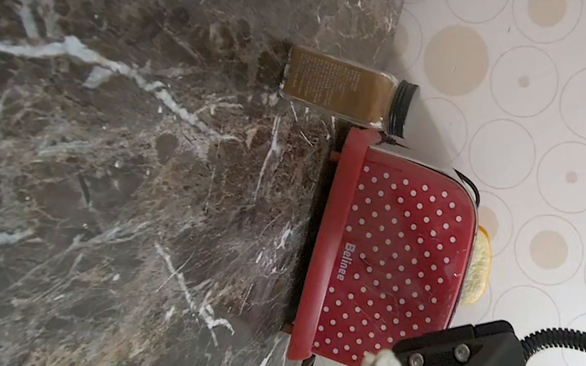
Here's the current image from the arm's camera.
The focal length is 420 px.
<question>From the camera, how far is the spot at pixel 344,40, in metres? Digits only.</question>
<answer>0.439</answer>
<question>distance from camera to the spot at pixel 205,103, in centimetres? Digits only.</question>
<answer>28.2</answer>
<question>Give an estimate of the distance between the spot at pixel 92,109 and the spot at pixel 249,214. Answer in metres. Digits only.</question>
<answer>0.182</answer>
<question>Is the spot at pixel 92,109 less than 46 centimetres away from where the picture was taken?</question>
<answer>yes</answer>
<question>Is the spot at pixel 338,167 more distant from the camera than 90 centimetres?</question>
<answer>no</answer>
